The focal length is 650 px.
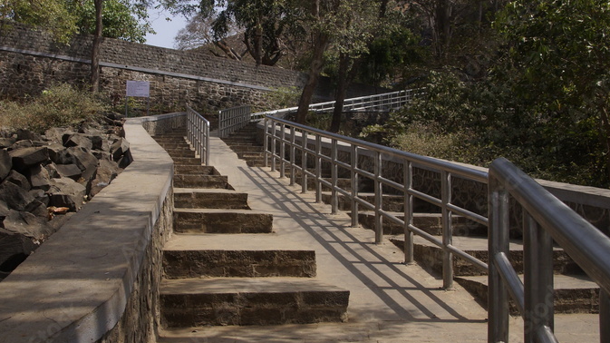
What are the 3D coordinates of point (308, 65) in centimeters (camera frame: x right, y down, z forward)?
(16, -515, 3184)

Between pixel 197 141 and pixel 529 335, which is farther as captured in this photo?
pixel 197 141

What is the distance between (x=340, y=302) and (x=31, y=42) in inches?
887

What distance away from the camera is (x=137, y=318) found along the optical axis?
3.02m

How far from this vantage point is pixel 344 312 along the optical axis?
14.0ft

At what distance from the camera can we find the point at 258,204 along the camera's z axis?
755 centimetres

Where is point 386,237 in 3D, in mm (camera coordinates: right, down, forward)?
(788, 638, 6442)

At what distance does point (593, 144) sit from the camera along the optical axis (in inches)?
366

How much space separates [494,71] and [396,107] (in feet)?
49.5

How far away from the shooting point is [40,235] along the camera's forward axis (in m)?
4.58

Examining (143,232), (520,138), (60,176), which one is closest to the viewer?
(143,232)

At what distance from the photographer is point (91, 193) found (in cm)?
621

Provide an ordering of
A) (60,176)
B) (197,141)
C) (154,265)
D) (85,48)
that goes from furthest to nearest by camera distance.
(85,48) → (197,141) → (60,176) → (154,265)

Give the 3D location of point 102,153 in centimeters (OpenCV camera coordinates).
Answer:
(-257, -22, 815)

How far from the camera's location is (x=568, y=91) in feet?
27.5

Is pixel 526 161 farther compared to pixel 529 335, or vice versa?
pixel 526 161

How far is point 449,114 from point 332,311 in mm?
8974

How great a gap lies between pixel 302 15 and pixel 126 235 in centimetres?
1621

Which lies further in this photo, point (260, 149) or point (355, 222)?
point (260, 149)

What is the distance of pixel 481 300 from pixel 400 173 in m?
3.84

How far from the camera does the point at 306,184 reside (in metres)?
8.88

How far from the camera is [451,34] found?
919 inches

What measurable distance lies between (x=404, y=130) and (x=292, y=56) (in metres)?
27.7
